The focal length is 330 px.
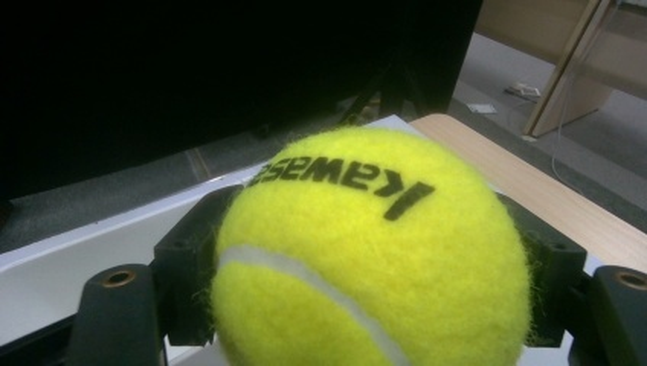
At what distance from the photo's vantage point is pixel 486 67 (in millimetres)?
2077

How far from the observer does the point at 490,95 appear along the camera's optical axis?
1827mm

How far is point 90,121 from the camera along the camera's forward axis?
1.017 meters

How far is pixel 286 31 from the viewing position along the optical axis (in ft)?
3.662

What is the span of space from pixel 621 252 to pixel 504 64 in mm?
2140

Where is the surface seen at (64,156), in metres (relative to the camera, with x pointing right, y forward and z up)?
(-0.826, 1.053, 0.084)

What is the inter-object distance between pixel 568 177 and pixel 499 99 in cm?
61.5

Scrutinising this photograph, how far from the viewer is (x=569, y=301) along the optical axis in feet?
0.223

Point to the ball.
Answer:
[366,252]

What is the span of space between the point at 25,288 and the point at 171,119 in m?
1.058

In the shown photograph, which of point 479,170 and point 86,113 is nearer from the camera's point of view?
point 479,170

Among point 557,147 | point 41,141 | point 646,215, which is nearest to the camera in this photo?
point 41,141

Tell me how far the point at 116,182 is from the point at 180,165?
0.802 feet

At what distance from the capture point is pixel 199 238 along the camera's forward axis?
2.84 inches

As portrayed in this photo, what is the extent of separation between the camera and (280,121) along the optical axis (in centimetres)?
139.7

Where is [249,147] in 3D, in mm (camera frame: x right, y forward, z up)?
(-323, 1461, 156)

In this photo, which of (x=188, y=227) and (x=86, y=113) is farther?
(x=86, y=113)

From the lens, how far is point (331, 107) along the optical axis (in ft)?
5.248
